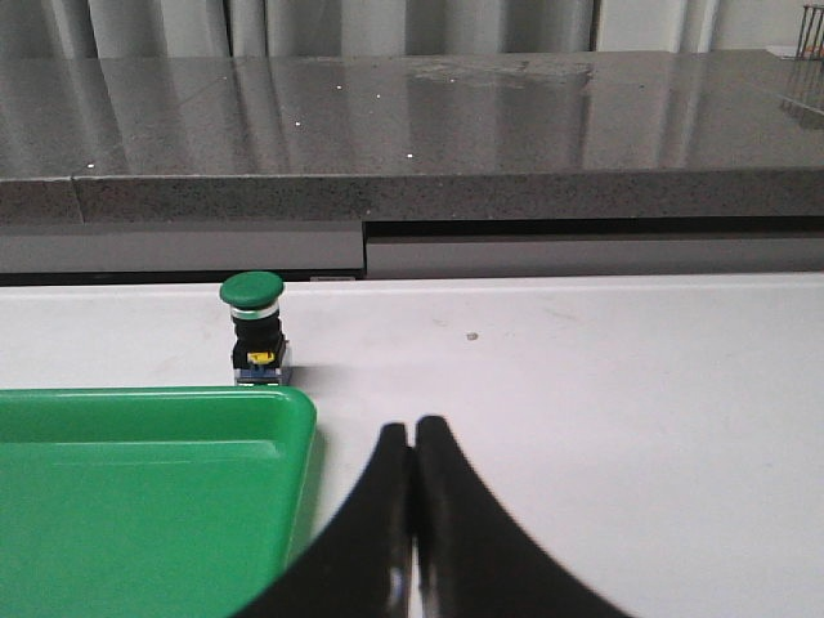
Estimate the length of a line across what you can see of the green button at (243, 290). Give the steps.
Physical size ≈ 3.7 cm
Opposite edges: (220, 290), (282, 290)
Size in the image = 282 - 220 = 62 px
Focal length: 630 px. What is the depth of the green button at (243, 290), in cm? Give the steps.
Depth = focal length * physical size / size in the image = 630 * 3.7 / 62 = 37.6 cm
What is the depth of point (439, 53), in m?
1.12
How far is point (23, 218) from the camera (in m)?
0.52
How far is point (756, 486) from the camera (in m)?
0.35
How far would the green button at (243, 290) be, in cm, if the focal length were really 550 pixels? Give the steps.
Depth = focal length * physical size / size in the image = 550 * 3.7 / 62 = 32.8 cm
